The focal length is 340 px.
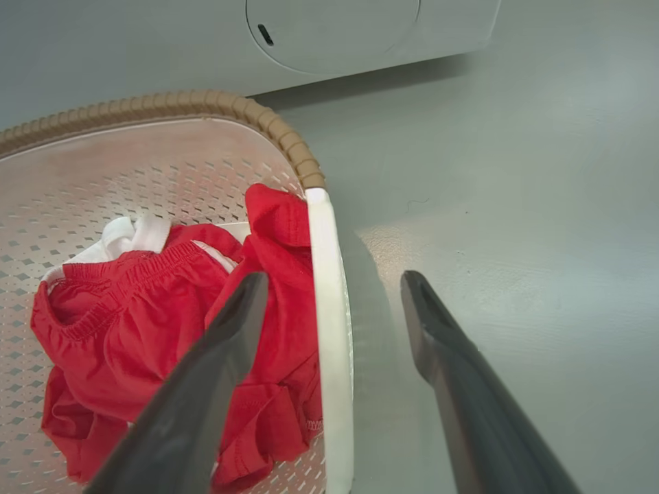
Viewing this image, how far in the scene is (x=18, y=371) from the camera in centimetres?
26.2

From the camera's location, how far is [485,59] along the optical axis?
27.9 cm

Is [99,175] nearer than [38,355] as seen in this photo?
Yes

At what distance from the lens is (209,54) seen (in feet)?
0.855

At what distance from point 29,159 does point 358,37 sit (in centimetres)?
22.5

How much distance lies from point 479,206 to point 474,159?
39mm

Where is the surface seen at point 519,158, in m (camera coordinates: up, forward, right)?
(0.068, 0.257, 0.145)

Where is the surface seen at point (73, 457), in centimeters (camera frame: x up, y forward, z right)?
(-15.7, 24.3, -19.1)

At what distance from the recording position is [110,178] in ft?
0.754

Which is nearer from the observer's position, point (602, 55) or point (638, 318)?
point (638, 318)

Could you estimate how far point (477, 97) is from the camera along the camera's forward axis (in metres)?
0.275

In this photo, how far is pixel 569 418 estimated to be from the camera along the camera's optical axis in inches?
8.24

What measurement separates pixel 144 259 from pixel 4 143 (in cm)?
9.7

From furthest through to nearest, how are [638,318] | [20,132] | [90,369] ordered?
[90,369] > [638,318] > [20,132]

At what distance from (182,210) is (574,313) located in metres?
0.293

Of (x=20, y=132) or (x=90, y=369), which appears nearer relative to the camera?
(x=20, y=132)

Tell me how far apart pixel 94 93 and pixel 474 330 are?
1.168 feet

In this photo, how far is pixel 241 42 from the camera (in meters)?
0.252

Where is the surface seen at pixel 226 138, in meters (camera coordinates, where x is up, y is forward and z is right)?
(0.055, 0.180, -0.052)

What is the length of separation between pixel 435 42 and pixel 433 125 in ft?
0.192

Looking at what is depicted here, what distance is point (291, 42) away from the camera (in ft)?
0.833

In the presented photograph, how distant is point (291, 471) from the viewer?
0.209 metres

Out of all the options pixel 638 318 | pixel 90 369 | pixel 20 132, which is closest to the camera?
pixel 20 132
